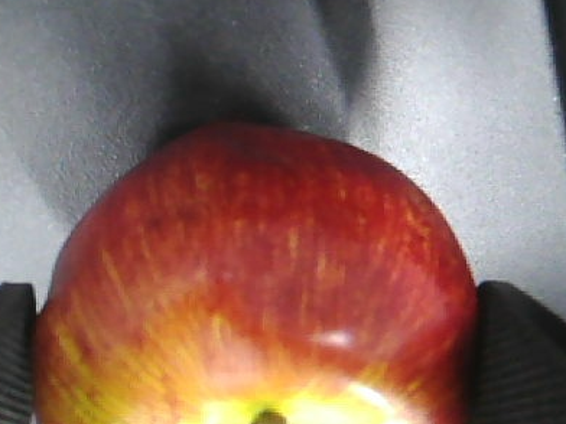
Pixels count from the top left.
The surface at column 0, row 139 is how far from the camera (centimeters)? -> 15.0cm
Next, the distance between the surface at column 188, row 182 and the surface at column 423, row 369. Measure in centimeters. -> 4.2cm
How far back from the lens is the surface at column 419, row 224 (centimeters)? -> 10.7cm
Quick check: how far is the surface at column 166, row 152 from the surface at column 419, row 224 (centimeters)? -> 4.4cm
I want to know how far the surface at column 188, row 182 is from the camera. Measure in centimeters. -> 10.6cm
